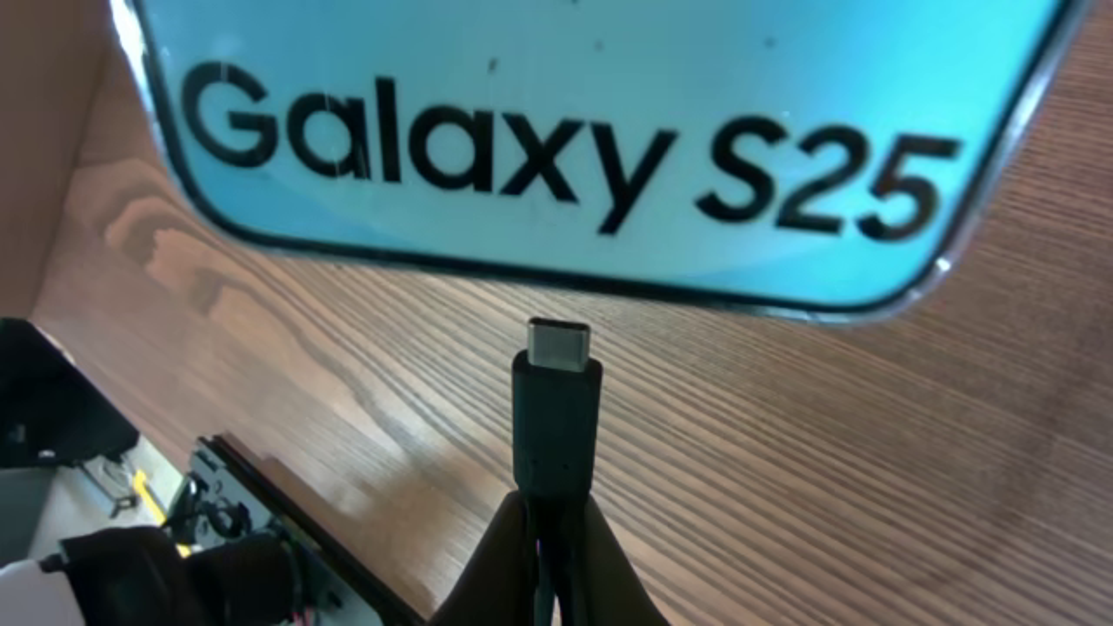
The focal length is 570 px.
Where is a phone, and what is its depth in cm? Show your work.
Location: (717, 153)
Edge pixels: (169, 160), (1006, 160)
Apparent span = 1006 - 169 = 837 px
Actual span ≈ 6.8 cm
Depth = focal length × actual span / apparent span = 570 × 6.8 / 837 = 4.6 cm
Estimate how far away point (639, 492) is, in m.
0.312
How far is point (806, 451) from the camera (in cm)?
27.5
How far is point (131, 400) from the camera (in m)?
0.551
